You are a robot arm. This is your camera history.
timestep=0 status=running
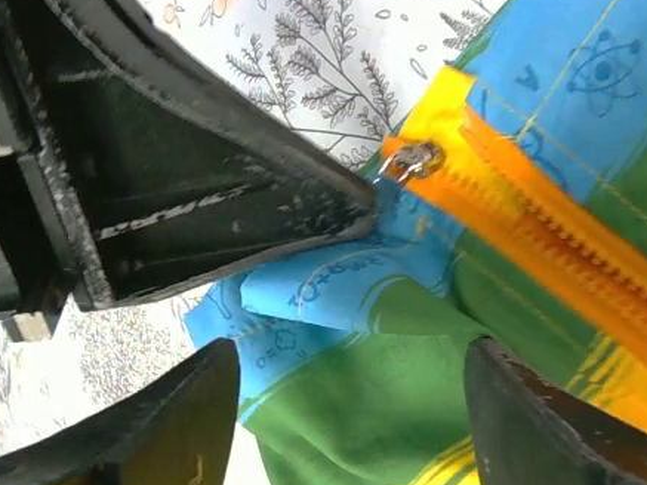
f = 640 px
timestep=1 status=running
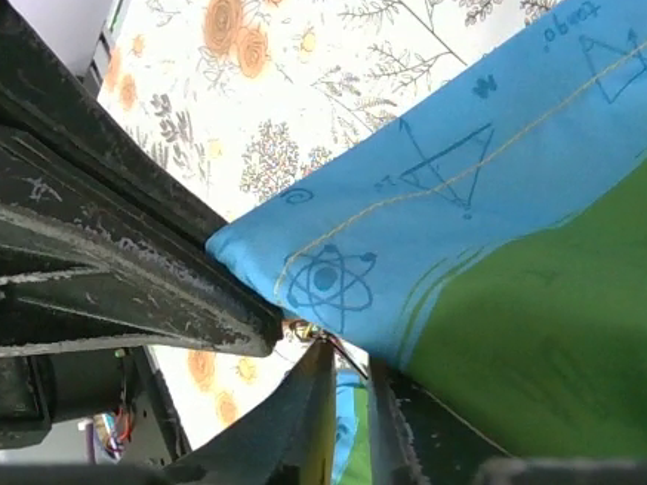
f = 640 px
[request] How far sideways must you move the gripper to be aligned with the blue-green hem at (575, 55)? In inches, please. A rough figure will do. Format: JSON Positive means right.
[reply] {"right_in": 2}
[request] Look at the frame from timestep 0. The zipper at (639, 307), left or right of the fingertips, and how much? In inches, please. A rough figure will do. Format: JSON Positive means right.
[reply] {"right_in": 3}
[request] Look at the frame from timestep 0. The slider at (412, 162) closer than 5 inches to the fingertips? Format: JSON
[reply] {"answer": true}
